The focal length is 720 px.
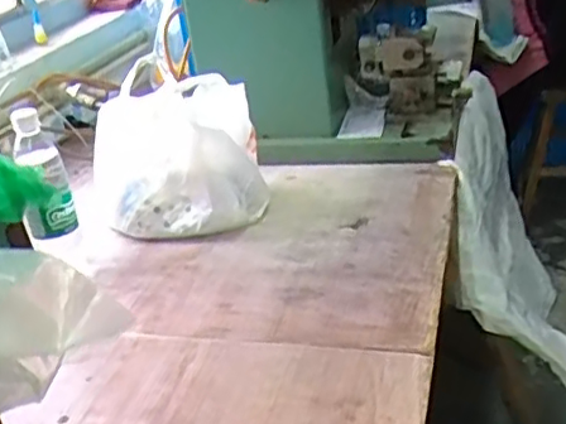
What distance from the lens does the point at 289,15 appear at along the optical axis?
3.527 feet

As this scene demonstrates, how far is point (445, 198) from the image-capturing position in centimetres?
103.2

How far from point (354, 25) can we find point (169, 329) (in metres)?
0.589

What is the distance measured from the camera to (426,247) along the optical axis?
35.79 inches

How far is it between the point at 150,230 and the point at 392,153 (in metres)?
0.416

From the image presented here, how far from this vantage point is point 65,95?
1381 millimetres

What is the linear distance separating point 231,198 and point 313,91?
25.5 centimetres

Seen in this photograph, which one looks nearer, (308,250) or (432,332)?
(432,332)

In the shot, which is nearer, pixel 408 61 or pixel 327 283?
pixel 327 283

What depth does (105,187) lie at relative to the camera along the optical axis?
102.8 cm

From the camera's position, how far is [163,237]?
1.008m

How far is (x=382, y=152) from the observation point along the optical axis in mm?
1180

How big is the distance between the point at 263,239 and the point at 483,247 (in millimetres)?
329

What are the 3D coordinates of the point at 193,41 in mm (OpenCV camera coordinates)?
(-150, -288, 1207)

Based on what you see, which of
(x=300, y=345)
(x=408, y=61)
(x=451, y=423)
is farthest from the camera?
(x=451, y=423)

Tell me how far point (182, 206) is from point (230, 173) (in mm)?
85

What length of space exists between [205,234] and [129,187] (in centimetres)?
12.6

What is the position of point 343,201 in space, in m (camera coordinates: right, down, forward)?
(0.087, -0.016, 1.047)

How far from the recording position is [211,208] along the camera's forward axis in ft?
3.192

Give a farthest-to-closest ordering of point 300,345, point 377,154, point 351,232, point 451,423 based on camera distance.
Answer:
point 451,423 → point 377,154 → point 351,232 → point 300,345

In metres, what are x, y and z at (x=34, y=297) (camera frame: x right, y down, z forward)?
(-0.046, 0.016, 0.131)

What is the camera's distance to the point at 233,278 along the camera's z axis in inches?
35.55

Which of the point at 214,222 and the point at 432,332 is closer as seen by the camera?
the point at 432,332
